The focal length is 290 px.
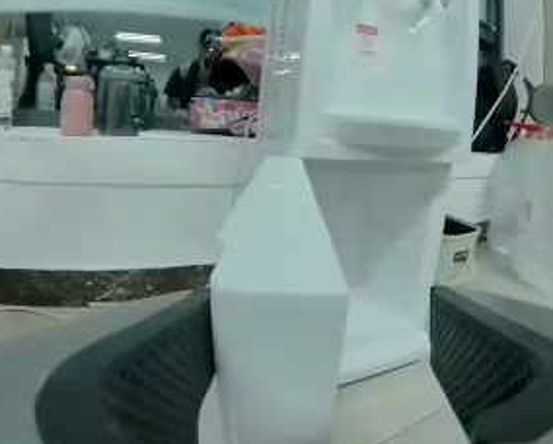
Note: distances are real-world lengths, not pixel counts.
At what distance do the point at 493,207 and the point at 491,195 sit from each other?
5.0 centimetres

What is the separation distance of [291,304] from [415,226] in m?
0.462

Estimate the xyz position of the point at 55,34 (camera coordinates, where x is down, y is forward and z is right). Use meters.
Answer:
(-0.562, 0.735, -0.754)

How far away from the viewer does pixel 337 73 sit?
13.17 inches

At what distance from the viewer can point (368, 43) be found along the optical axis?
33.2 cm

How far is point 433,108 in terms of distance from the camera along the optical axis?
1.250 ft

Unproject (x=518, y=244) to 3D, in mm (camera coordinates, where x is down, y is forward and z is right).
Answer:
(111, 780, 770)

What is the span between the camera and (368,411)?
1.481 ft

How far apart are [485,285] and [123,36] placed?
1404mm

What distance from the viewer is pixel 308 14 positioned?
281 mm

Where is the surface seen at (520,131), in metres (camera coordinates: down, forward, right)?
(-0.316, 0.885, 0.960)

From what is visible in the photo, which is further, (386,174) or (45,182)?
(45,182)

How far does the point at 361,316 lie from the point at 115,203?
0.546 m

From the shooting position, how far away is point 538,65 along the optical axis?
37.64 inches

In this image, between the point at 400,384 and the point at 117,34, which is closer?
the point at 400,384

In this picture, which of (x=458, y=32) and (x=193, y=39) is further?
(x=193, y=39)

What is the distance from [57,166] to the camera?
0.546 meters

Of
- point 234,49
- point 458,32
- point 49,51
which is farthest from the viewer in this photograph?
point 49,51

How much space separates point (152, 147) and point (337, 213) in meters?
0.415

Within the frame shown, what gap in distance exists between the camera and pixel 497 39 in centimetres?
111.2

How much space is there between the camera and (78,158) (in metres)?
0.556

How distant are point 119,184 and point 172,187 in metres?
0.112

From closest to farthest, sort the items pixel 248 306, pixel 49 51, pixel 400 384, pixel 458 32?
pixel 248 306, pixel 458 32, pixel 400 384, pixel 49 51
